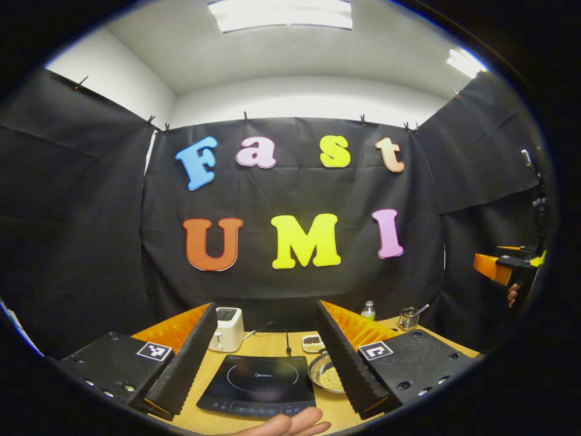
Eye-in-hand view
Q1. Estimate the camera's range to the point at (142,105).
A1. approximately 42.3 inches

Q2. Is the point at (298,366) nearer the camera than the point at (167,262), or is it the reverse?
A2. the point at (298,366)

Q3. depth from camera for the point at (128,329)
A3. approximately 20.7 inches

